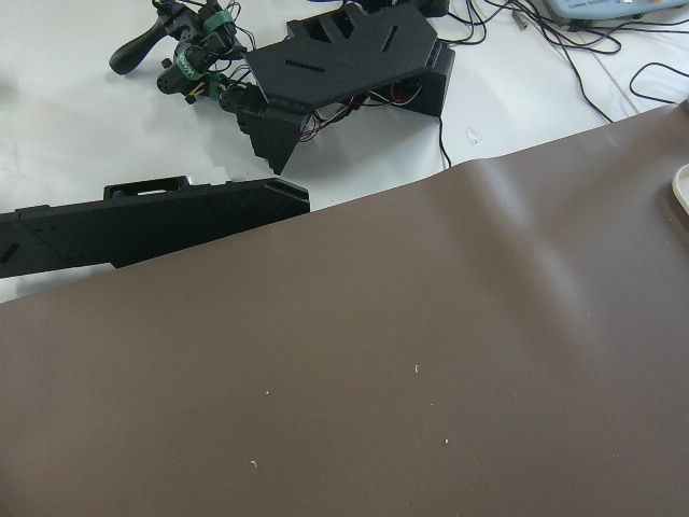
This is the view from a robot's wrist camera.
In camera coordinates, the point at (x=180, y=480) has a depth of 449 mm.
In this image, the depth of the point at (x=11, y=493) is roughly 441 mm.
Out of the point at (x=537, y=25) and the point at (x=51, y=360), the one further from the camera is the point at (x=537, y=25).
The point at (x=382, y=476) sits 454 mm from the camera.
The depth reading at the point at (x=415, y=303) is 526 mm.
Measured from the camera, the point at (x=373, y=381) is 490 mm away.
